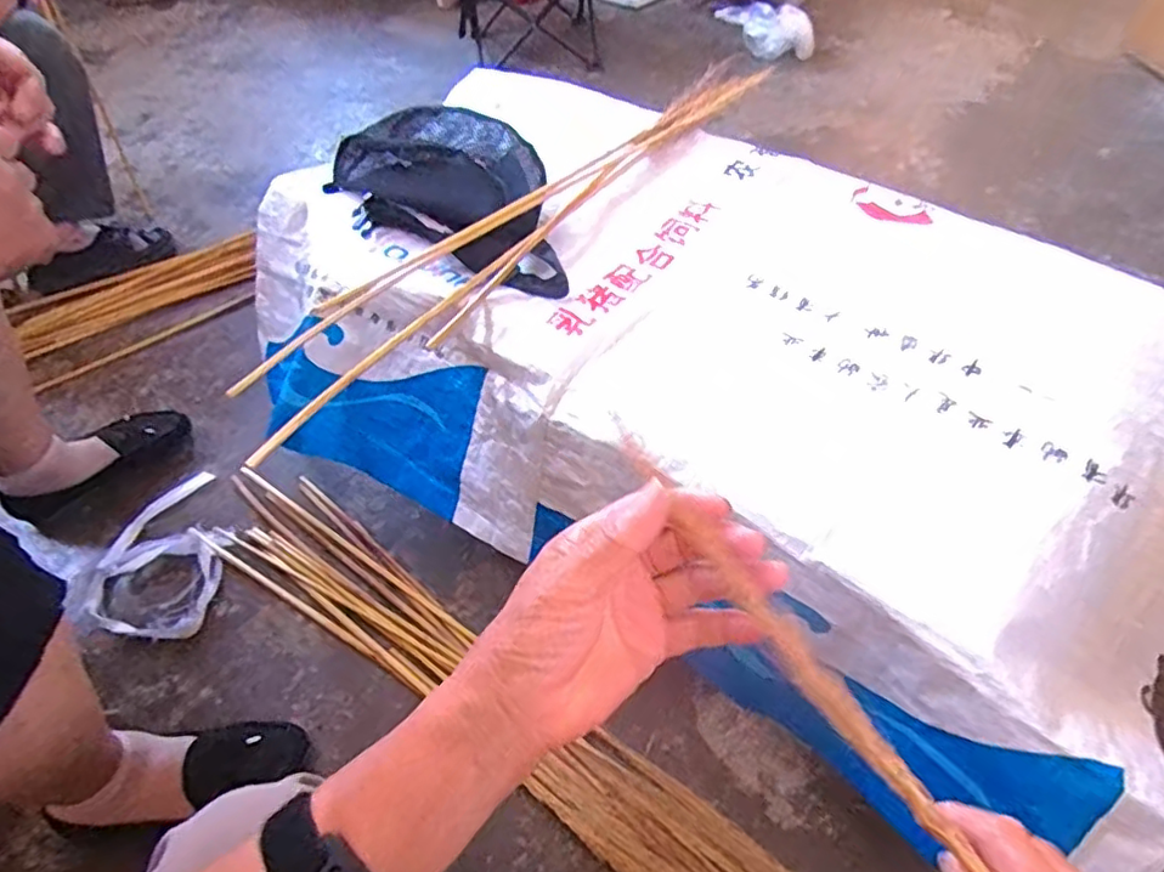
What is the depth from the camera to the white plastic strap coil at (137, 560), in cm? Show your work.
Edge pixels: (206, 471), (130, 637)
Actual size across the view: about 24.7 cm
Apparent size = sqrt((206 - 130)^2 + (637 - 471)^2) = 183 px
Focal length: about 690 px
Depth = focal length * actual size / apparent size = 690 * 24.7 / 183 = 93.1 cm
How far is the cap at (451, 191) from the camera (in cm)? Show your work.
Edge pixels: (324, 185), (566, 295)
Actual size across the view: about 29.8 cm
Apparent size = sqrt((566 - 324)^2 + (295 - 185)^2) = 266 px
Depth = focal length * actual size / apparent size = 690 * 29.8 / 266 = 77.3 cm
